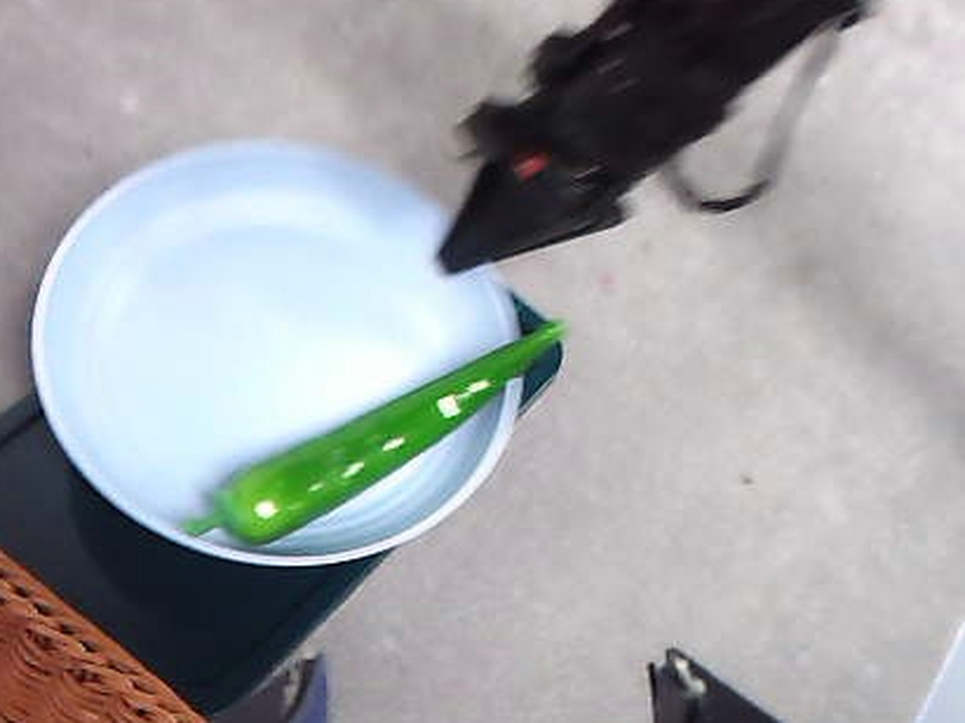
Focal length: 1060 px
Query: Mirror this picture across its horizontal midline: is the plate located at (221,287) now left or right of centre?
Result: left
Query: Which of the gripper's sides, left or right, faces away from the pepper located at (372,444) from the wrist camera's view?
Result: right
